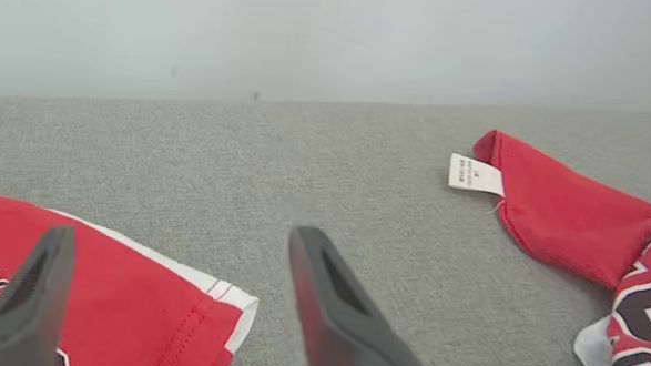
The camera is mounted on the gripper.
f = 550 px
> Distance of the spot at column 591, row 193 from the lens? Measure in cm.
roughly 35.1 cm
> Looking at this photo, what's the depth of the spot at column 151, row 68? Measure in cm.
roughly 49.9 cm
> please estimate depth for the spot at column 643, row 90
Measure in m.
roughly 0.777 m
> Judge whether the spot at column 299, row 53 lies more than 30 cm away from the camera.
yes
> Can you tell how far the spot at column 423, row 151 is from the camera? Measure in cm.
roughly 37.4 cm
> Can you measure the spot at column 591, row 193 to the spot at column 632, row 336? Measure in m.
roughly 0.106 m
